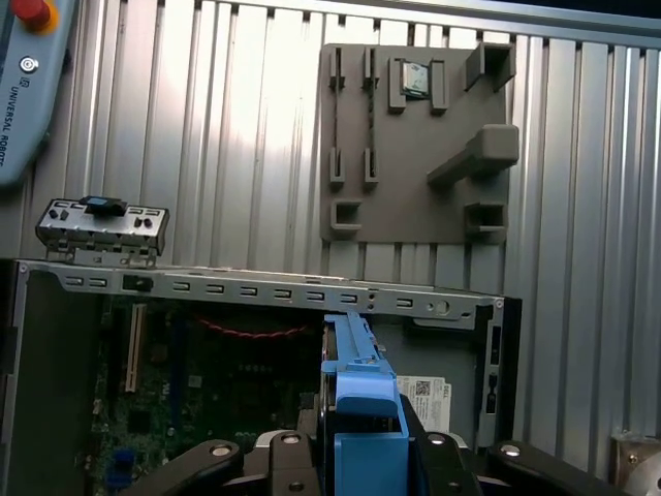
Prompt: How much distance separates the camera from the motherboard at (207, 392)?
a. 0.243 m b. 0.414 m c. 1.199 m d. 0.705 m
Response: b. 0.414 m

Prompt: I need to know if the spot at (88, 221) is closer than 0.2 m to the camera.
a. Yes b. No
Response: b. No

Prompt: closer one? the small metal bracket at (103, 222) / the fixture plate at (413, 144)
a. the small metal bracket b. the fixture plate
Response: a. the small metal bracket

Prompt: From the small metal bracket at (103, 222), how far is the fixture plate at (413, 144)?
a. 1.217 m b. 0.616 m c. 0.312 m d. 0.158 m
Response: c. 0.312 m

